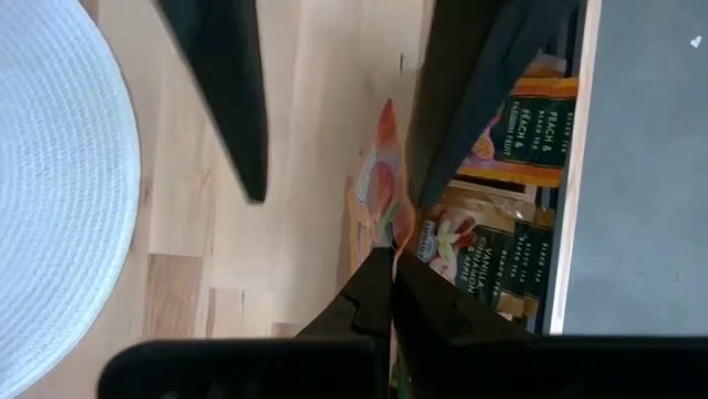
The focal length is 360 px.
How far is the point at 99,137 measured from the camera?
0.241 m

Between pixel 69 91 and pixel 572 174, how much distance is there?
367 millimetres

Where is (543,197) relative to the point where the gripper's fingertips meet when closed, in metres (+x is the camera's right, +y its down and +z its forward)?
(0.100, -0.020, 0.105)

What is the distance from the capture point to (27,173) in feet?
0.777

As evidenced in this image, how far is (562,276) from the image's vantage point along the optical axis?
11.03 inches

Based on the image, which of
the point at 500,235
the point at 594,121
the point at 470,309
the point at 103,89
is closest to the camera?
the point at 470,309

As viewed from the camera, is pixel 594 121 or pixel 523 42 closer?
pixel 523 42

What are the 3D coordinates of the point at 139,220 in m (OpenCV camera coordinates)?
(-0.153, 0.014, 0.248)

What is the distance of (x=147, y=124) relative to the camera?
246mm

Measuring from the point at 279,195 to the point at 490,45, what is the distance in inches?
8.19

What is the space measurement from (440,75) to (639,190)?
141.9 cm

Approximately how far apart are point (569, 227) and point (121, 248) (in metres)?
0.333

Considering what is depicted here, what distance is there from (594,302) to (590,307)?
0.078 ft

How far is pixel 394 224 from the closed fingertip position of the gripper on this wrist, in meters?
0.011

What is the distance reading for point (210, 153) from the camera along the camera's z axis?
0.826 ft

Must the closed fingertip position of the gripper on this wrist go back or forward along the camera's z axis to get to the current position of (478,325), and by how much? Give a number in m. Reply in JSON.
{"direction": "back", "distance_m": 0.049}

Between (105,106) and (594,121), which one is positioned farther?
(594,121)

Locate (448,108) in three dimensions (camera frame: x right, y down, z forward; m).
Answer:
(0.020, -0.021, 0.080)

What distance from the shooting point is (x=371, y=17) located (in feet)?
0.852

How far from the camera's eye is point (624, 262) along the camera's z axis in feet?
3.885

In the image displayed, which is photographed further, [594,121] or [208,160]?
[594,121]

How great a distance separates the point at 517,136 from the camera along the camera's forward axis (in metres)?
0.223

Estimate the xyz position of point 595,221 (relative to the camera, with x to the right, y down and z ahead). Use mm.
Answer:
(776, 67, 1165)

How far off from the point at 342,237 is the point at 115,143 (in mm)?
169

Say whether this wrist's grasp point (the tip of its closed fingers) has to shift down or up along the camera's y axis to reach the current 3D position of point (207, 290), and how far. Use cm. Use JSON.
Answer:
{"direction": "down", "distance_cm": 4.6}

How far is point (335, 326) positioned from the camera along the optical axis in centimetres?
6.1

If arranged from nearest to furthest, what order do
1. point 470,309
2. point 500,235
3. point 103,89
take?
point 470,309, point 500,235, point 103,89
